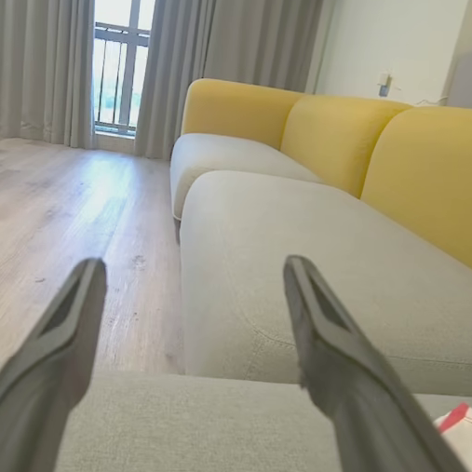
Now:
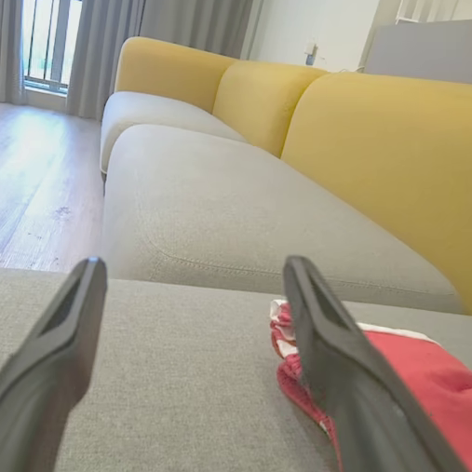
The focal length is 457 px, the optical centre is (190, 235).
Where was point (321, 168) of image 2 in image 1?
[411, 211]
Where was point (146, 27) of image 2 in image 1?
[210, 67]
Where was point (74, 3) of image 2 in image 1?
[141, 49]
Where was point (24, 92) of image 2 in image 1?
[95, 137]
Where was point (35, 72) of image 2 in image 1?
[105, 117]
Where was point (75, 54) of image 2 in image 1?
[142, 97]
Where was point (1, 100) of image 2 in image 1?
[73, 145]
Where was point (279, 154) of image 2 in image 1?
[359, 194]
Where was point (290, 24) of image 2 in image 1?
[360, 56]
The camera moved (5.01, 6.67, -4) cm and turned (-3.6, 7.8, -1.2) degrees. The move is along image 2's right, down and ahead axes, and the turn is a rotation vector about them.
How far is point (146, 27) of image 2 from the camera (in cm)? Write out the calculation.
Same point in image 1: (210, 67)
Lens distortion: small
With the camera's turn undone = (210, 67) rotated by (3.6, -7.8, 1.2) degrees = (151, 33)
Shift in y = 33 - 27 = 6 px, too small to triangulate
Depth by eye ≈ 345.7 cm
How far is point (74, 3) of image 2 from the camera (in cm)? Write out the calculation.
Same point in image 1: (141, 49)
Lens distortion: small
With the camera's turn undone = (141, 49) rotated by (3.6, -7.8, 1.2) degrees = (79, 8)
Shift in x = 79 - 74 = 5 px, too small to triangulate
Depth by eye ≈ 346.2 cm
